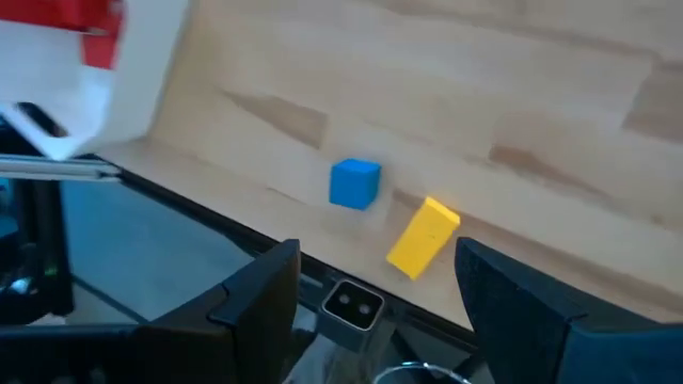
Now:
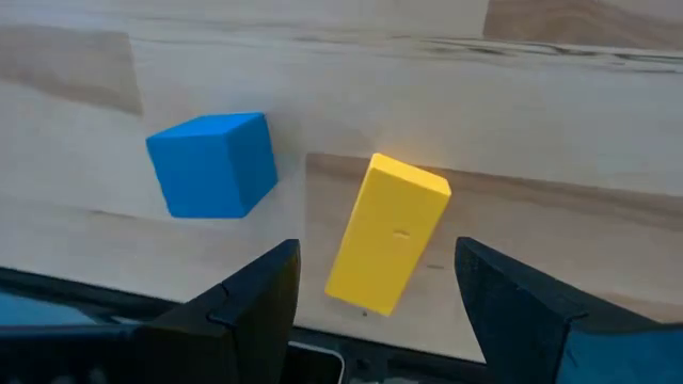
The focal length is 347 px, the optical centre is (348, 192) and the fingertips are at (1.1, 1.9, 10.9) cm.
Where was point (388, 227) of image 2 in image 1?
[427, 233]
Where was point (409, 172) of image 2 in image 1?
[443, 209]
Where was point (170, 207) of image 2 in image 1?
[331, 198]
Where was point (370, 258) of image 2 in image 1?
[414, 246]
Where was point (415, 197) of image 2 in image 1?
[443, 222]
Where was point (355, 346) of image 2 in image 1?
[390, 297]
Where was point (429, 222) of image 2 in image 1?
[446, 235]
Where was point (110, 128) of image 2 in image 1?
[300, 152]
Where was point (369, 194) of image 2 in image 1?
[421, 215]
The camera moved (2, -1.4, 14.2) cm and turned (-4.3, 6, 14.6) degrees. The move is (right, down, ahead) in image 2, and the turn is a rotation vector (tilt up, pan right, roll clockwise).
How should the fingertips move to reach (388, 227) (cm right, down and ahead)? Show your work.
Match in image 1: (427, 233)
Lens distortion: small
Corrected for the turn = (427, 233) rotated by (4.3, -6, -14.6) degrees = (394, 190)
Parallax in y = 190 - 227 = -37 px
Pixels from centre = 190 - 192 = -2 px
Depth = (focal length * move down - pixels from centre * move ahead) / parallax = (347 * (-1.4) - (-2) * 14.2) / (-37) = (-485.8 - (-28.4)) / (-37) = -457.4 / (-37) = 12.4 cm
Right of the camera = (x - centre x) * depth / focal length = (388 - 348) * 12.4 / 347 = 1.4 cm
Down from the camera = (y - centre y) * depth / focal length = (227 - 192) * 12.4 / 347 = 1.3 cm
Offset = (right, down, depth) - fingertips = (1.4, 1.3, 12.4) - (1.1, 1.9, 10.9) = (0.3, -0.6, 1.5) cm
Would closing now pinch that exact spot? no
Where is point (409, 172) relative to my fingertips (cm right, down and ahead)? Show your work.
Match in image 1: (443, 209)
Lens distortion: small
Corrected for the turn = (443, 209) rotated by (4.3, -6, -14.6) degrees = (403, 164)
Parallax in y = 164 - 172 = -8 px, too small to triangulate
Estimated depth: about 12.1 cm
Right of the camera = (x - centre x) * depth / focal length = (409 - 348) * 12.1 / 347 = 2.1 cm
Down from the camera = (y - centre y) * depth / focal length = (172 - 192) * 12.1 / 347 = -0.7 cm
Offset = (right, down, depth) - fingertips = (2.1, -0.7, 12.1) - (1.1, 1.9, 10.9) = (1.0, -2.6, 1.2) cm
Would closing now pinch that exact spot? no
